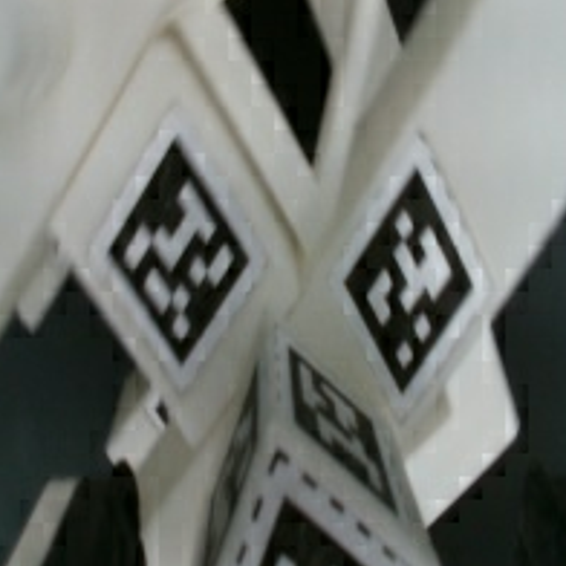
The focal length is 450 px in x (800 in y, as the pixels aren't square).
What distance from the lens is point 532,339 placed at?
197 mm

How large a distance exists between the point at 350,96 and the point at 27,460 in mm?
184

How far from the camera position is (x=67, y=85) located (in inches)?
3.54

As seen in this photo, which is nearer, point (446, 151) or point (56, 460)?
point (446, 151)

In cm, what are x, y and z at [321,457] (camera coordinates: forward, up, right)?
(7.3, -1.6, 0.6)

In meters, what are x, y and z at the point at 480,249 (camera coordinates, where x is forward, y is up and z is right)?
(0.099, 0.004, 0.043)

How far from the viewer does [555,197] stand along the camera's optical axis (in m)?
0.098

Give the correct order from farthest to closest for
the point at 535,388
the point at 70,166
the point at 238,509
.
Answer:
the point at 535,388, the point at 70,166, the point at 238,509

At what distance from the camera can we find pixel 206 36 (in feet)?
0.301

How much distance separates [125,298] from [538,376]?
180 mm

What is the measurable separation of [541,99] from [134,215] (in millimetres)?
86

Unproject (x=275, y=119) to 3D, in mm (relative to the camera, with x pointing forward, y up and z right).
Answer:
(96, 20, -2)

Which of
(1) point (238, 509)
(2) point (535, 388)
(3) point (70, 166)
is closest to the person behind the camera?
(1) point (238, 509)

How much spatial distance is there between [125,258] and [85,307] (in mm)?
113

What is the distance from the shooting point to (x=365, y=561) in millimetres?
73

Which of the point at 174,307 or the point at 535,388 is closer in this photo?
the point at 174,307

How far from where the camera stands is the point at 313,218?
100mm

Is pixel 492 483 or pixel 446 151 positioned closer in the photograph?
pixel 446 151

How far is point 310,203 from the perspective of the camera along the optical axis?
0.325 feet

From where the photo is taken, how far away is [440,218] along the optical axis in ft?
0.318

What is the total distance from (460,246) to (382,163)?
0.021 meters

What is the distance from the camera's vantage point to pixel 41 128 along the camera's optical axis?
3.61 inches
